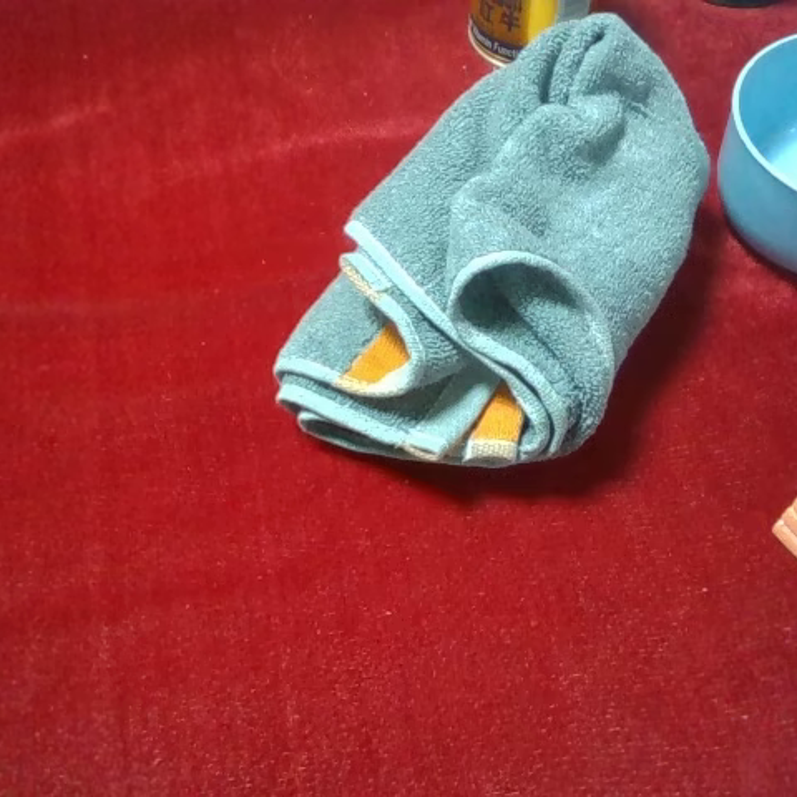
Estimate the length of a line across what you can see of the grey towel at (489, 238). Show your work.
Real span ≈ 11.5 cm
Edge pixels: (382, 182), (646, 321)
Apparent span = √((646 - 382)² + (321 - 182)²) = 298 px
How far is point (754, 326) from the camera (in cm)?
43.8
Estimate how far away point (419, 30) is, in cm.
54.2
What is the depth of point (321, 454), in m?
0.41
